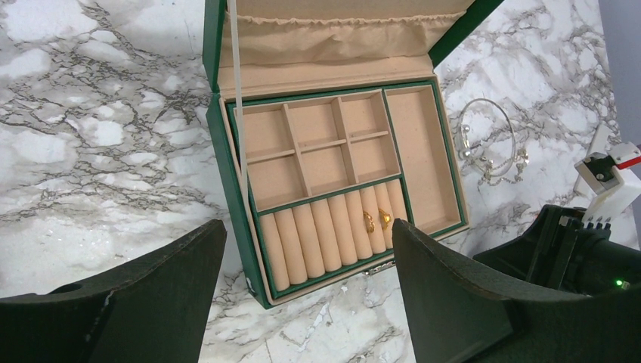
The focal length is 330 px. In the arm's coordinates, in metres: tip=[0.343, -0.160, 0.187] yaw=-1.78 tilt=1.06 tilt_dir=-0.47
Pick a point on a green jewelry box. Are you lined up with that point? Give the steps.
Green jewelry box: pixel (345, 141)
Going straight down, the gripper lands at: (251, 227)
Gap right in the picture ~ 0.082 m
Gap up in the picture ~ 0.077 m
Picture right, in the arm's axes = (cos(yaw), sin(yaw)) = (cos(-1.78), sin(-1.78)) = (-0.208, -0.978)
Picture up, in the arm's axes = (-sin(yaw), cos(yaw)) = (0.978, -0.208)
Move = gap right * picture right + gap up * picture up = 0.082 * (-0.208, -0.978) + 0.077 * (0.978, -0.208) = (0.058, -0.096) m
Goal = tip + move = (0.343, -0.160) + (0.058, -0.096) = (0.401, -0.256) m
Distance to move = sqrt(0.058**2 + (-0.096)**2) = 0.112 m
Lined up (within 0.02 m)? 0.112 >= 0.02, so no
